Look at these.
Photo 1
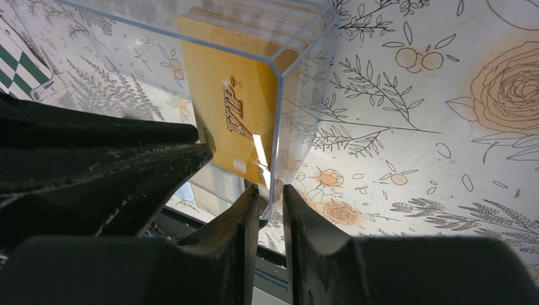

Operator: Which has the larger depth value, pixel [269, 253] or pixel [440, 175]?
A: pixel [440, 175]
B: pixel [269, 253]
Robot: B
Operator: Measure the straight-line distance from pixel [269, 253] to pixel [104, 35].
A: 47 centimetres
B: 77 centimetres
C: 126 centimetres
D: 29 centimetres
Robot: D
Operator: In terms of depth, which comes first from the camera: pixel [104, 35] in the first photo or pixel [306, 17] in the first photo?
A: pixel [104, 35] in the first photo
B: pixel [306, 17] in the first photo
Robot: B
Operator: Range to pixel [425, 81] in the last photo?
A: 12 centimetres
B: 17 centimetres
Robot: A
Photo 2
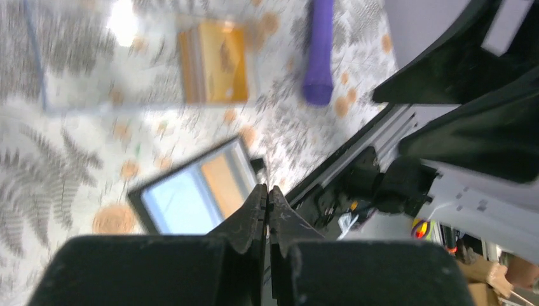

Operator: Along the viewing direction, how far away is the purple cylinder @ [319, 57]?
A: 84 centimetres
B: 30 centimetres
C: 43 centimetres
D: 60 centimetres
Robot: C
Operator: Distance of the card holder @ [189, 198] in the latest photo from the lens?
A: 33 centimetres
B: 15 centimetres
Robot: A
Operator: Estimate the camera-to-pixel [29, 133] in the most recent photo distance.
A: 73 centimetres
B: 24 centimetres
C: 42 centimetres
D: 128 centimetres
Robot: B
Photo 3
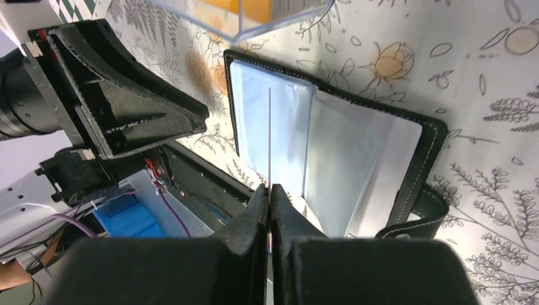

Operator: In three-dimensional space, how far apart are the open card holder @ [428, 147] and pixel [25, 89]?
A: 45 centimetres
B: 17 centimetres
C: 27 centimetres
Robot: C
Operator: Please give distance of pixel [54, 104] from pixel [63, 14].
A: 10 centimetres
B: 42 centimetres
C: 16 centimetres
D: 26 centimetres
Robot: B
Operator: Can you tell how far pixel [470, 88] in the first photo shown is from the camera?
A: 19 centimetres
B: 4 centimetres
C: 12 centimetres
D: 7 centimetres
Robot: C
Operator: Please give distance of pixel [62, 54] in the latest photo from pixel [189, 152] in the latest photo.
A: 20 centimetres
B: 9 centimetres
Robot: A
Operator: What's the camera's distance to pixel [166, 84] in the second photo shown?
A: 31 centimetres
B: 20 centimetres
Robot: A
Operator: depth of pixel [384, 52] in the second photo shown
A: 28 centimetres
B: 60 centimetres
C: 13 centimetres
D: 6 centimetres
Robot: B
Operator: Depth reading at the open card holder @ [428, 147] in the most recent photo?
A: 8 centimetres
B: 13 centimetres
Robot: B
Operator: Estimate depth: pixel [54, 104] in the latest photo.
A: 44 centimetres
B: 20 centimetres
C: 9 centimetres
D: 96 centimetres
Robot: B
